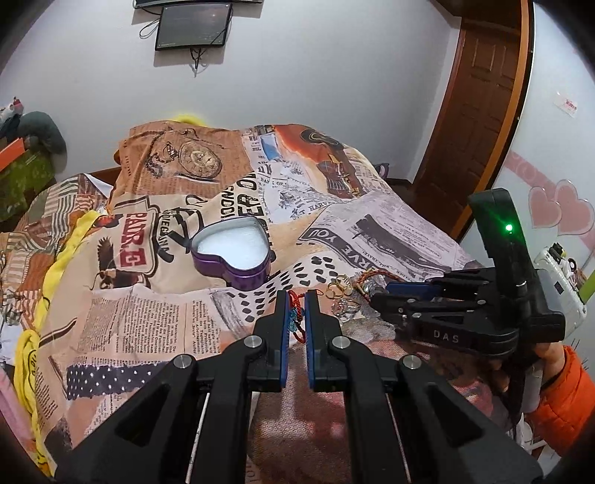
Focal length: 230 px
What's nearer the camera in this picture, the surface at <169, 328> or the surface at <110, 198>? Use a full sentence.
Between the surface at <169, 328> and the surface at <110, 198>, the lens is nearest to the surface at <169, 328>.
For the surface at <185, 314> and the surface at <195, 164>, whose distance to the camera is larger? Use a full sentence.
Out of the surface at <185, 314> and the surface at <195, 164>, the one further from the camera is the surface at <195, 164>.
Between the surface at <218, 271> and the surface at <470, 192>, which is further from where the shot was taken? Use a full sentence.
Of the surface at <470, 192> and the surface at <218, 271>, the one farther from the camera is the surface at <470, 192>.
